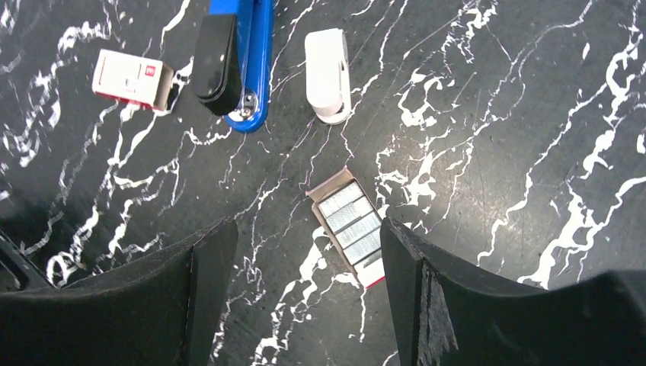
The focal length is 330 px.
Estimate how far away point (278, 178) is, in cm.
26.6
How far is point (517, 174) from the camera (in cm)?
22.4
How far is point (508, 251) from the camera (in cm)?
22.4
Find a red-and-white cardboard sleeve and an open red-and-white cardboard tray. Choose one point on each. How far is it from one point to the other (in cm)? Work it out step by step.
Red-and-white cardboard sleeve: pixel (130, 78), depth ≈ 28.4 cm
Open red-and-white cardboard tray: pixel (351, 224), depth ≈ 24.2 cm
Difference across the image ≈ 22.4 cm
Depth difference = 28.4 - 24.2 = 4.2 cm
Straight-line distance = √(difference across the image² + depth difference²) = √(22.4² + 4.2²) = 22.8 cm
